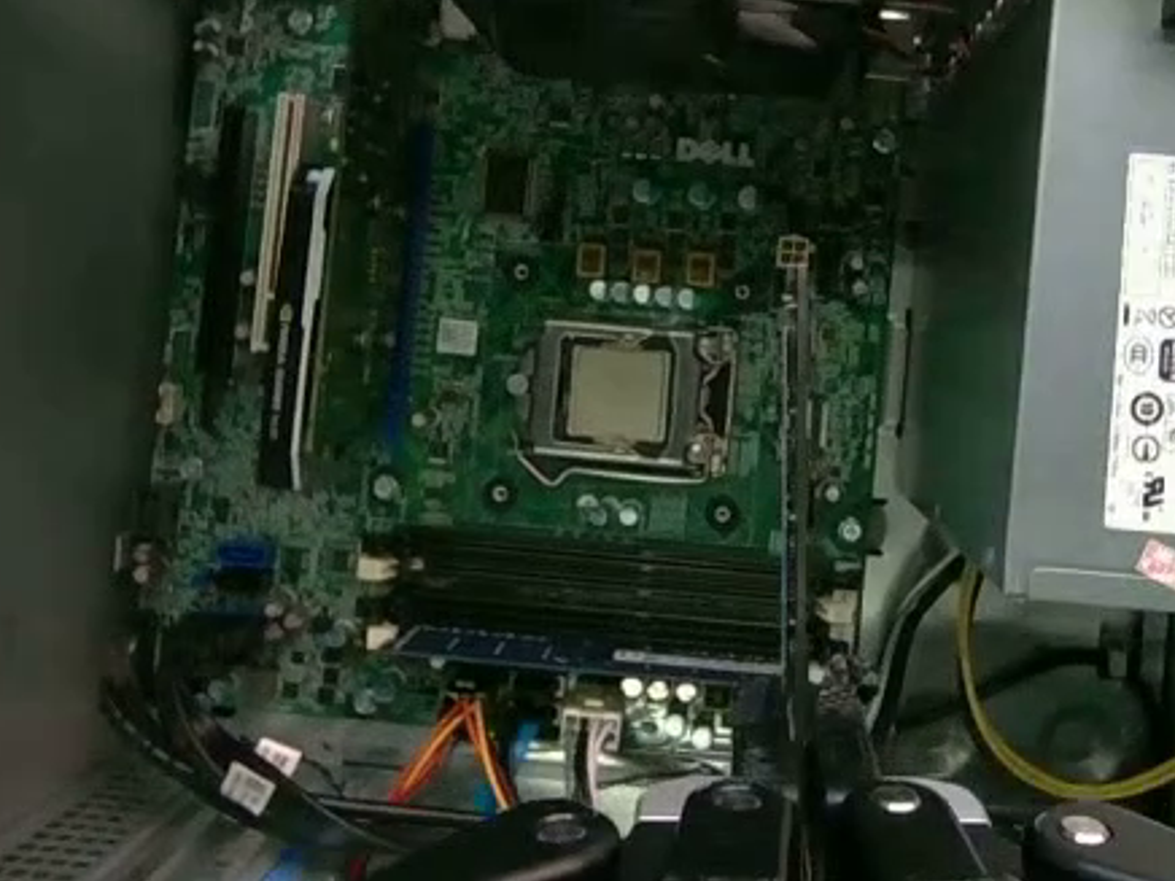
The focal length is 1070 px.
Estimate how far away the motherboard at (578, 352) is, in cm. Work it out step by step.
Physical span: about 24.6 cm
Endpoints: (171, 306), (886, 387)
Apparent span = sqrt((886 - 171)^2 + (387 - 306)^2) = 720 px
Distance from the camera = focal length * physical span / apparent span = 1070 * 24.6 / 720 = 36.6 cm
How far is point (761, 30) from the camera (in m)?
0.280
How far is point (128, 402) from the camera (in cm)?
35.0
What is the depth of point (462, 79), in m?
0.367
